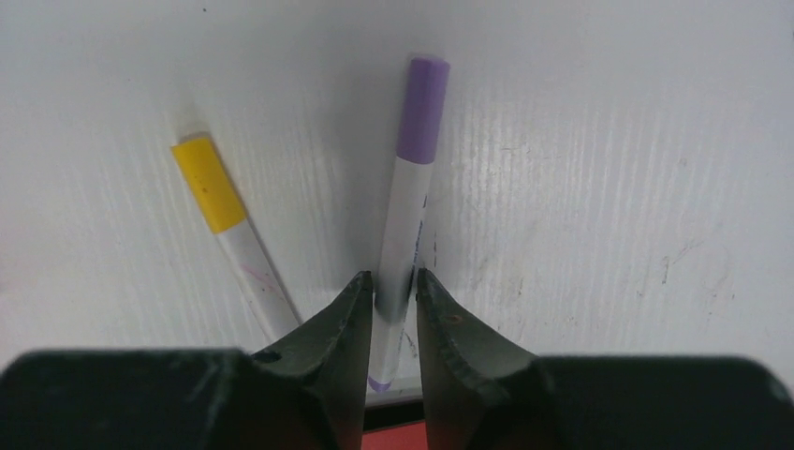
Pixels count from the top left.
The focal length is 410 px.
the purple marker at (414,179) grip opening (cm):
1.3
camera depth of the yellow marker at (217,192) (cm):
13.4
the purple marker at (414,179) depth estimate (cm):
13.5
